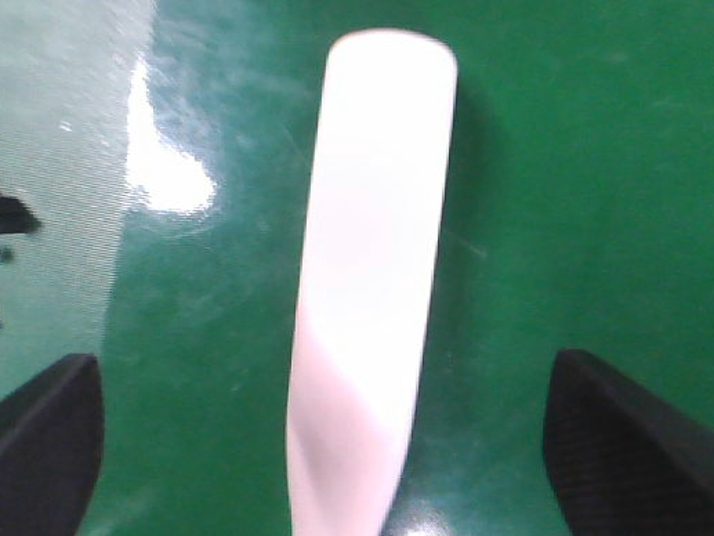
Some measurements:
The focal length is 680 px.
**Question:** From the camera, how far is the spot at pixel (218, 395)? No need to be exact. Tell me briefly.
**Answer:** Estimated at 0.26 meters.

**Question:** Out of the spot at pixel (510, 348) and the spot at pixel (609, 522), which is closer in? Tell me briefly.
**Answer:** The spot at pixel (609, 522), it seems.

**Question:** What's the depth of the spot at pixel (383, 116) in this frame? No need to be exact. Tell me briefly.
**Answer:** It's about 0.20 meters away.

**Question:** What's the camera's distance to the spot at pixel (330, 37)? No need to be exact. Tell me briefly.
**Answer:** Around 0.25 meters.

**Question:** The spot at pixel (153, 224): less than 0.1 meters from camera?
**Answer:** no

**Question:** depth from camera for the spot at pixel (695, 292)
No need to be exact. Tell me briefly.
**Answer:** It's roughly 0.26 meters from the lens.

